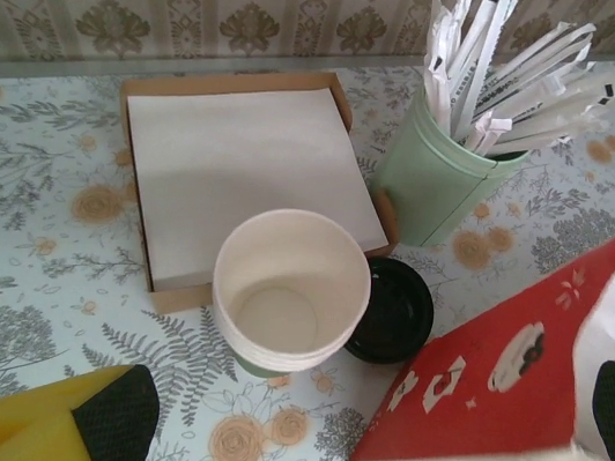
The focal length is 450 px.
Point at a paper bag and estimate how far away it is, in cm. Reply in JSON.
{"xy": [486, 415], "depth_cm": 20.2}
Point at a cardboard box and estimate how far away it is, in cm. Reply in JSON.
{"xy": [191, 296], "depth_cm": 35.1}
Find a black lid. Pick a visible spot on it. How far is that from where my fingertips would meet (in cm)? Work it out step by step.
Where the fingertips would meet: pixel (374, 383), depth: about 9.4 cm
Black lid: pixel (393, 328), depth: about 40.1 cm
Ahead = object depth - fingertip depth = 40.1 - 9.4 = 30.7 cm
Right of the fingertips: about 2.3 cm
Down from the fingertips: about 6.3 cm
Total distance = sqrt(ahead^2 + right^2 + down^2) = sqrt(30.7^2 + 2.3^2 + 6.3^2) = 31.4 cm
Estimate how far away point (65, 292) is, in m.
0.359
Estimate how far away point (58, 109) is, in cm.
43.3
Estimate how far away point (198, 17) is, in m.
0.489
